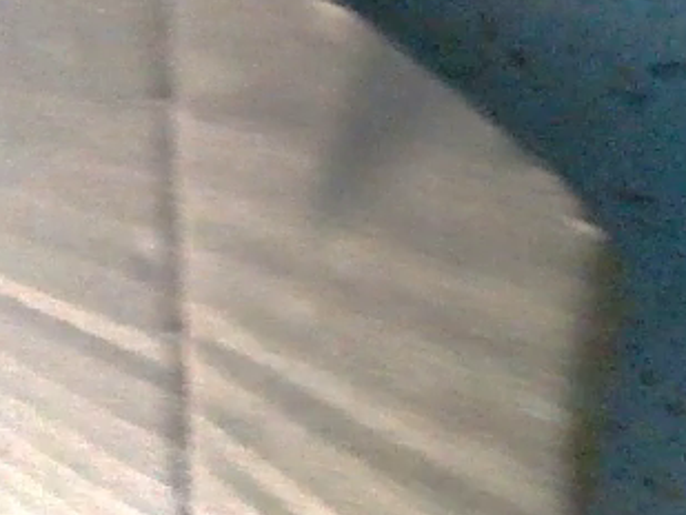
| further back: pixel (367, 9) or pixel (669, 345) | Pixel (367, 9) |
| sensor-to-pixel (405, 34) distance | 0.136 m |
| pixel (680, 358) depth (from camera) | 0.118 m |
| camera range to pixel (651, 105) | 0.115 m |
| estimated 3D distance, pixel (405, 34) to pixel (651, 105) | 0.039 m |
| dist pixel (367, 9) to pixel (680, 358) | 0.069 m |
